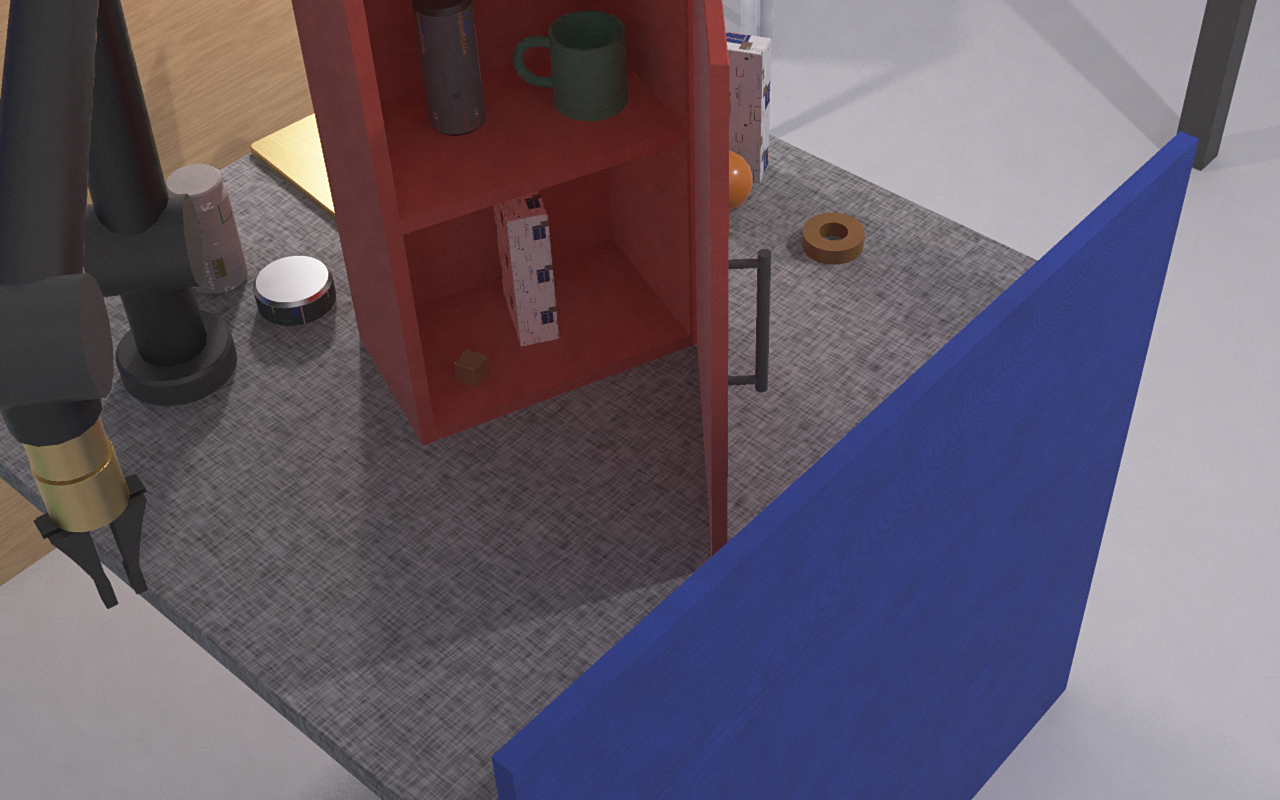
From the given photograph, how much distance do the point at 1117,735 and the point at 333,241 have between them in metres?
1.183

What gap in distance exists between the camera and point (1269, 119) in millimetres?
3140

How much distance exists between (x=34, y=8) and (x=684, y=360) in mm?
711

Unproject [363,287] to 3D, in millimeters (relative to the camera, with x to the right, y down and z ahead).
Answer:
(-273, -111, 1651)

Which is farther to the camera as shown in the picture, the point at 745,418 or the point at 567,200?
the point at 567,200

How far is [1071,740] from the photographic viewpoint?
217.3cm

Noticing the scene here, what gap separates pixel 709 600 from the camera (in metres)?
1.238

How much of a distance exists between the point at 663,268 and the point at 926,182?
1.416m

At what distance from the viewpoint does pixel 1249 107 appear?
124.78 inches

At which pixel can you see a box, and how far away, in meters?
(527, 267), 1.659 meters

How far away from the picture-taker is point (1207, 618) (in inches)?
90.84

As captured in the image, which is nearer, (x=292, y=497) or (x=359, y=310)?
(x=292, y=497)

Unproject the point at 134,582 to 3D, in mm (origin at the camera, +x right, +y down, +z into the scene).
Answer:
(-417, 150, 1377)

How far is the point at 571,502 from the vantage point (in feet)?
5.221

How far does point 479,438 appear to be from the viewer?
1657 millimetres

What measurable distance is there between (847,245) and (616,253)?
0.252m

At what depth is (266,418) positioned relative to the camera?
168.7 cm

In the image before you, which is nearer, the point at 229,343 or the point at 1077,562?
the point at 229,343
